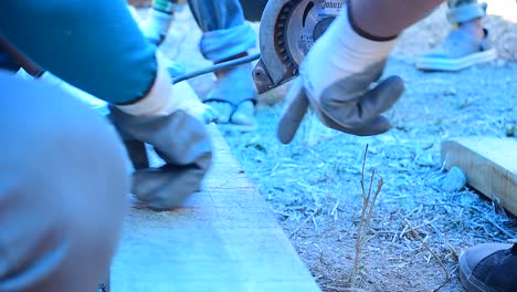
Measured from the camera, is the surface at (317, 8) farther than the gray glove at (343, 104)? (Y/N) Y
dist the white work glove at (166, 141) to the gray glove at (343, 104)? approximately 0.24 m
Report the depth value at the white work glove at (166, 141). approximately 1.54 m
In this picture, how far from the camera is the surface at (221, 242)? approximately 1.53 m
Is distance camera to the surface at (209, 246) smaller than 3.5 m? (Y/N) Y
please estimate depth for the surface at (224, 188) approximately 1.73 m
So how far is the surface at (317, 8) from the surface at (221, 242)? approximately 0.45 m
